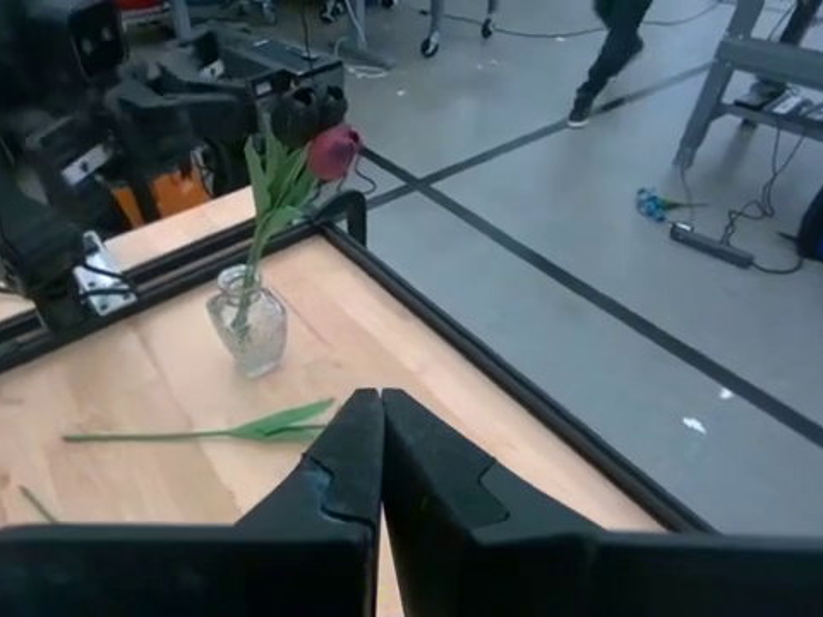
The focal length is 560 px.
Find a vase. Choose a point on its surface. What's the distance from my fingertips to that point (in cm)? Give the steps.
Where the fingertips would meet: at (383, 406), depth ≈ 10.9 cm
Vase: at (246, 309), depth ≈ 57.6 cm
Forward = object depth - fingertip depth = 57.6 - 10.9 = 46.7 cm
Right of the fingertips ≈ -9.8 cm
Down from the fingertips ≈ -2.2 cm
Straight-line distance = sqrt(forward^2 + right^2 + down^2) = sqrt(46.7^2 + (-9.8)^2 + (-2.2)^2) = 47.8 cm
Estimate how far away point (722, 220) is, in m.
2.23
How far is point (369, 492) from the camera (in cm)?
6.4
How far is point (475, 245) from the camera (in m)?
2.19
